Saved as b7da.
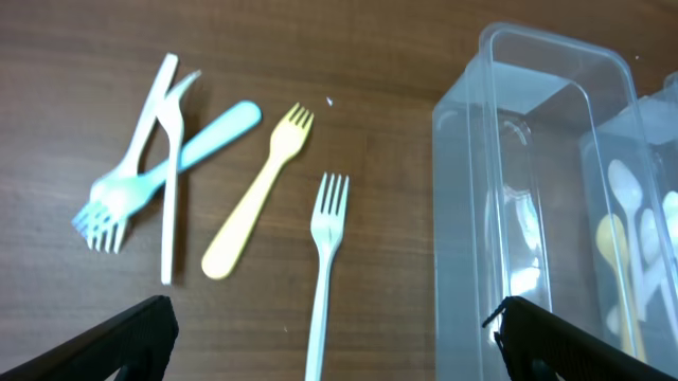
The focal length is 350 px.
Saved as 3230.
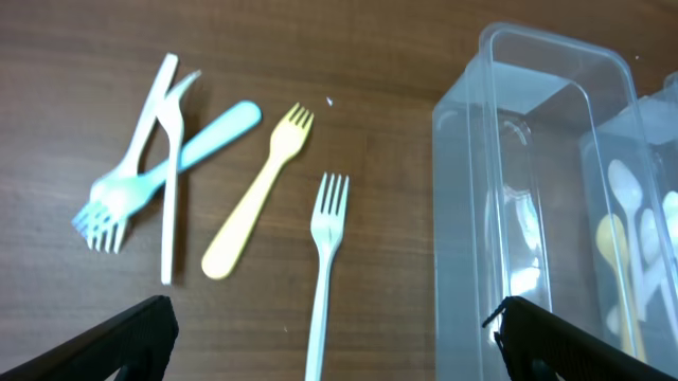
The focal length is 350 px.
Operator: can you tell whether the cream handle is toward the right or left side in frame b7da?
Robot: Left
